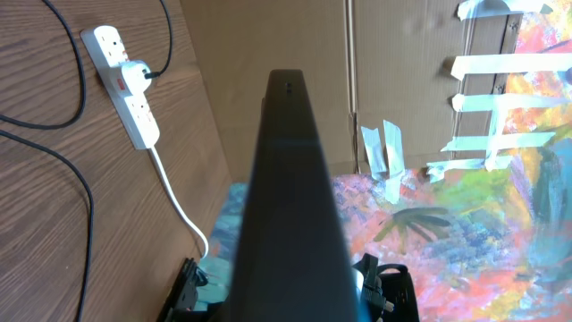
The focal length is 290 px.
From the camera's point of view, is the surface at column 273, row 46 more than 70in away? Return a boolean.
False
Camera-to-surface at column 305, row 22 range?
30.4in, roughly.
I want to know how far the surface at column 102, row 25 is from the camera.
Close to 18.7in.
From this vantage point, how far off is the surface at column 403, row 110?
Close to 34.5in.
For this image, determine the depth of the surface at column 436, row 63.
31.6in.
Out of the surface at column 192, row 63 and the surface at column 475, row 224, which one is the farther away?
The surface at column 475, row 224 is the farther one.
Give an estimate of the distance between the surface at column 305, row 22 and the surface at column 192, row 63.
About 12.9in.
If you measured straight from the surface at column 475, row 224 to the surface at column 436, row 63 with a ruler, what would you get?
Approximately 25.6in.
